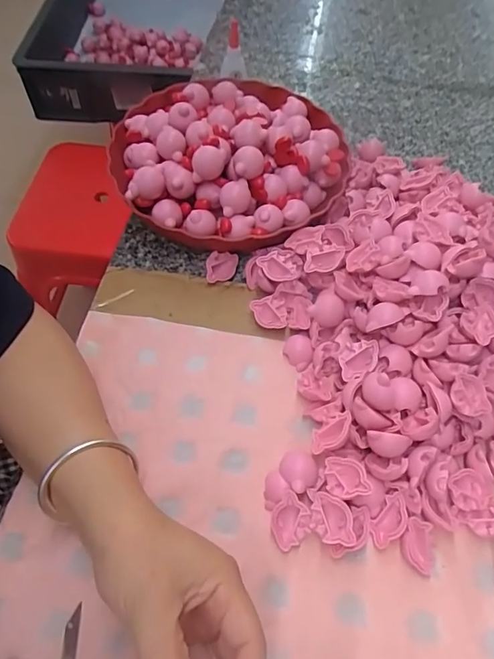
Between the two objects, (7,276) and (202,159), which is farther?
(202,159)

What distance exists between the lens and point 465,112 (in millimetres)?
597

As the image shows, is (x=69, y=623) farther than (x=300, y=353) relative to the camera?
No

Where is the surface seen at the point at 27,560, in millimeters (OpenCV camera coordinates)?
(-148, 156, 319)

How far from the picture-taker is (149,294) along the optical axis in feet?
1.42

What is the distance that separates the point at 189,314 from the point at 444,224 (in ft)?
0.78

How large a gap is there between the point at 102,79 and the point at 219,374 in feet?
2.18

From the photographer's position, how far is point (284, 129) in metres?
0.45

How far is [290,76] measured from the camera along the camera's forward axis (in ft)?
2.04

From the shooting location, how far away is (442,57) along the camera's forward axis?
657mm

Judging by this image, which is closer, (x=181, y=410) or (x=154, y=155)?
(x=181, y=410)

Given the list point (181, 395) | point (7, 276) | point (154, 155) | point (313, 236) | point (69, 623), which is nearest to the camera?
point (69, 623)

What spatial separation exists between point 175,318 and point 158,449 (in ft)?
0.39

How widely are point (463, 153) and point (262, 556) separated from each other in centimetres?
49.9

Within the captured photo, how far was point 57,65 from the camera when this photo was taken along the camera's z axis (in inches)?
31.82

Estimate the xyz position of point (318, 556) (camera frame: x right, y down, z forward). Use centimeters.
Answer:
(4.9, 15.7, 32.7)

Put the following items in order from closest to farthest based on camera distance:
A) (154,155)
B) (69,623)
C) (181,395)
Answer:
(69,623)
(181,395)
(154,155)

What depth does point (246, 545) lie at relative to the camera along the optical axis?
1.080ft

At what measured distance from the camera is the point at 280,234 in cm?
42.7

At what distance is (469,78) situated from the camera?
635mm

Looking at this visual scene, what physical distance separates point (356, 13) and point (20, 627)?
32.49 inches

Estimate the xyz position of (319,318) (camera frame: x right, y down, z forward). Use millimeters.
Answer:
(61, -9, 398)

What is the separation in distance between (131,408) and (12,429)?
0.09m
